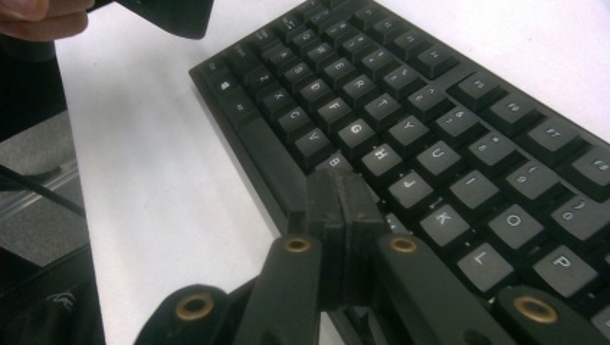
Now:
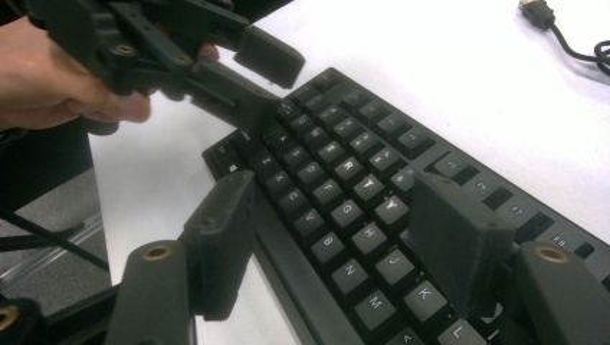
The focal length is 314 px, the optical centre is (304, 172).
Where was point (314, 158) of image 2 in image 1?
[319, 76]
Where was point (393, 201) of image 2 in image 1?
[410, 122]
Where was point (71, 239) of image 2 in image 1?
[46, 184]
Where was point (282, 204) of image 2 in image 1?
[282, 123]
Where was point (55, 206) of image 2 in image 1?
[28, 149]
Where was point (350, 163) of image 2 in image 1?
[361, 81]
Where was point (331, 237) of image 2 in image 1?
[338, 158]
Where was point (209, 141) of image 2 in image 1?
[198, 58]
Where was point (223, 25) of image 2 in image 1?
moved
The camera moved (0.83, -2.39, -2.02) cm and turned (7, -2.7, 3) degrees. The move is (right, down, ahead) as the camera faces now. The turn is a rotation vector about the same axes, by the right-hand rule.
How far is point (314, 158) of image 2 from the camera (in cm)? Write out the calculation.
Same point in image 1: (319, 76)
Lens distortion: small
Without the rotation = (319, 76) rotated by (-7, 2.7, -3) degrees = (329, 115)
Parallax in y = 115 - 158 = -43 px
Pixels from centre = 115 - 172 = -57 px
Depth = (focal length * move down - pixels from centre * move ahead) / parallax = (314 * (-2.39) - (-57) * (-2.02)) / (-43) = (-750.46 - 115.14) / (-43) = -865.6 / (-43) = 20.1 cm
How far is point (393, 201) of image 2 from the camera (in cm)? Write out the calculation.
Same point in image 1: (410, 122)
Lens distortion: small
Without the rotation = (410, 122) rotated by (-7, 2.7, -3) degrees = (423, 154)
Parallax in y = 154 - 201 = -47 px
Pixels from centre = 154 - 172 = -18 px
Depth = (focal length * move down - pixels from centre * move ahead) / parallax = (314 * (-2.39) - (-18) * (-2.02)) / (-47) = (-750.46 - 36.36) / (-47) = -786.82 / (-47) = 16.7 cm
